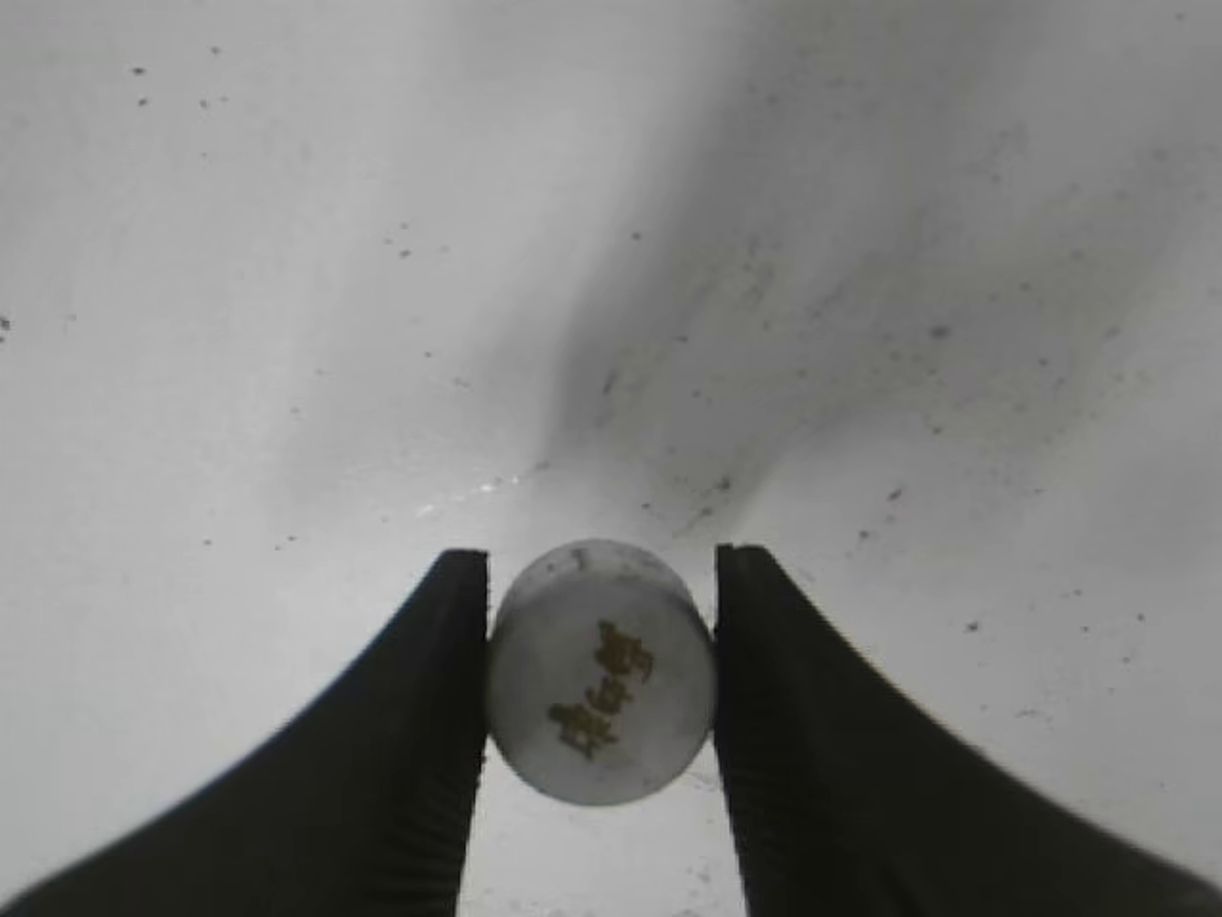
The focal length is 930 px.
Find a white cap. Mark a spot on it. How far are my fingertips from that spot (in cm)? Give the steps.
Where the fingertips would meet: at (606, 620), depth ≈ 12.1 cm
White cap: at (600, 658), depth ≈ 10.9 cm
Forward = object depth - fingertip depth = 10.9 - 12.1 = -1.2 cm
Right of the fingertips ≈ -0.1 cm
Down from the fingertips ≈ 0.2 cm
Total distance = √(forward² + right² + down²) = √((-1.2)² + (-0.1)² + 0.2²) = 1.2 cm
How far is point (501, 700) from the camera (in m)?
0.110
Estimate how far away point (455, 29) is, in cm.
13.8
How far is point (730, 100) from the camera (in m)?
0.137
